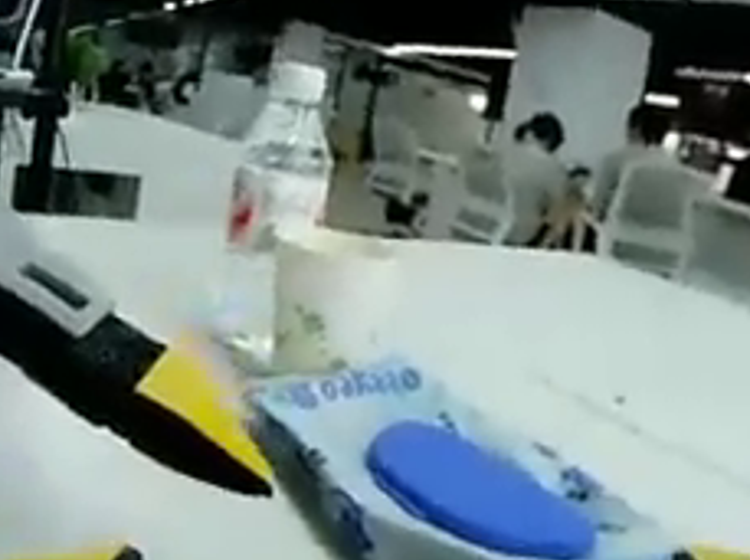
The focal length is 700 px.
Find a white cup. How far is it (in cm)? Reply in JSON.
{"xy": [335, 280], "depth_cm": 35.7}
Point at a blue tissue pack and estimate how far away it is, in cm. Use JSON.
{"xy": [466, 515], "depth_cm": 24.1}
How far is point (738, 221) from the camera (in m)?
2.370
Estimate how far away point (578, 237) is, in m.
3.317
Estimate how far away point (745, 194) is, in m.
2.419
